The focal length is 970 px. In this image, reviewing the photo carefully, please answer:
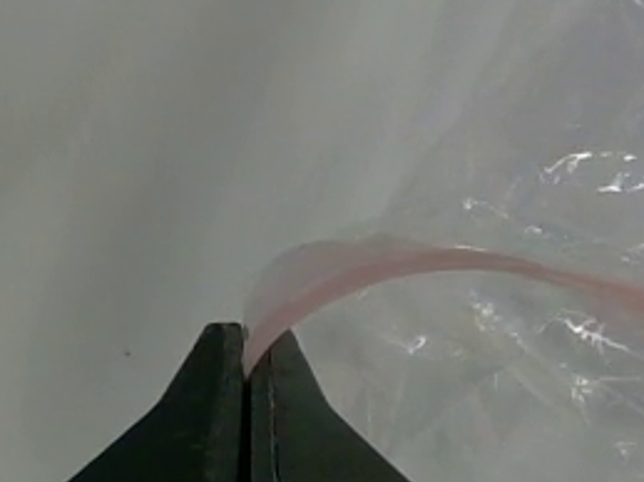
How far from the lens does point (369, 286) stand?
13.35 inches

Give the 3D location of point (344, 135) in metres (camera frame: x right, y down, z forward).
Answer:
(0.007, -0.038, 0.348)

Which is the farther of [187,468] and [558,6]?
[558,6]

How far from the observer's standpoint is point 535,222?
360 mm

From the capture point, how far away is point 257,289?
0.33 m

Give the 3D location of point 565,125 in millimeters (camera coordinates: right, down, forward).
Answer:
(91, -44, 373)

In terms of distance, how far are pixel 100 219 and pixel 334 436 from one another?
23.8cm

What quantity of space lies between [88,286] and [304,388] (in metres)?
0.22

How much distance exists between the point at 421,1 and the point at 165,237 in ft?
0.43

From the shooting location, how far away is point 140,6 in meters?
0.34

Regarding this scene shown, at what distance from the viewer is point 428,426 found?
0.34 meters

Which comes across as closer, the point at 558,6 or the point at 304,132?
the point at 304,132

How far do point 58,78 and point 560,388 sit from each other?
20.6cm

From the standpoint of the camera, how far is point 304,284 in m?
0.33

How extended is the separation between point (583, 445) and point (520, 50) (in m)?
0.15

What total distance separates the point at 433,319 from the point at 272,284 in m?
0.06

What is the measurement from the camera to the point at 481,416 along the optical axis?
342 millimetres

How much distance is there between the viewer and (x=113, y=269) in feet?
1.05

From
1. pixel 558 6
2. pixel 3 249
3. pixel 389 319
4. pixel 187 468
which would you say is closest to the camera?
pixel 187 468

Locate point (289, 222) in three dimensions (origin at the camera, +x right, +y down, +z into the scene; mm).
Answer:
(-12, -7, 338)

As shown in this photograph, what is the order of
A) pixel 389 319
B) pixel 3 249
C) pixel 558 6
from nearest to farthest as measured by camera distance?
pixel 3 249, pixel 389 319, pixel 558 6

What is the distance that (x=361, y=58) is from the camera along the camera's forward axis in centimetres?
35.5
